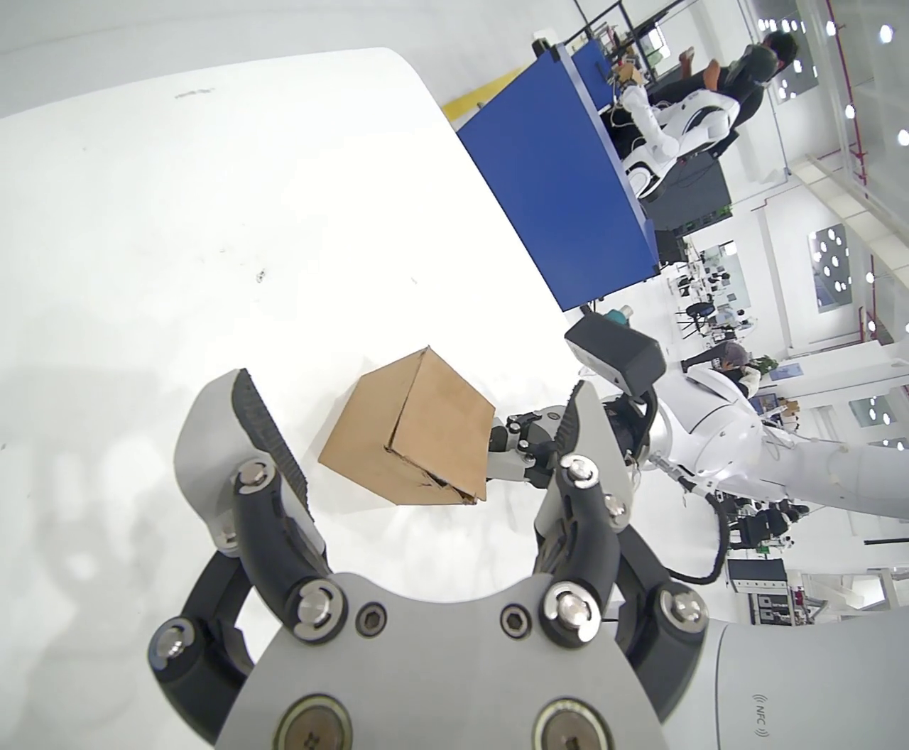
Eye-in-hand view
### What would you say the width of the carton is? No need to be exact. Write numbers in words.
one hundred seventeen millimetres

